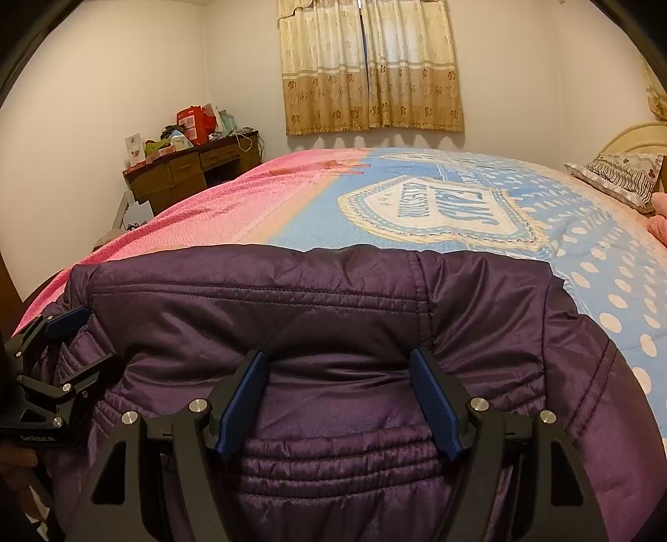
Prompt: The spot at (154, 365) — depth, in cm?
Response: The spot at (154, 365) sits about 11.3 cm away.

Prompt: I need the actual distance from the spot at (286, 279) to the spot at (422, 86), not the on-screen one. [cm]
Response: I get 201.0 cm.

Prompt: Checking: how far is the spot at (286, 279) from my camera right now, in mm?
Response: It's roughly 122 mm from the lens.

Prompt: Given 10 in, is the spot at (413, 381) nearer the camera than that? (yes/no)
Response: Yes.

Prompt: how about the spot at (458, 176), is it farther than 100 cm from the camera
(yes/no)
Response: No.

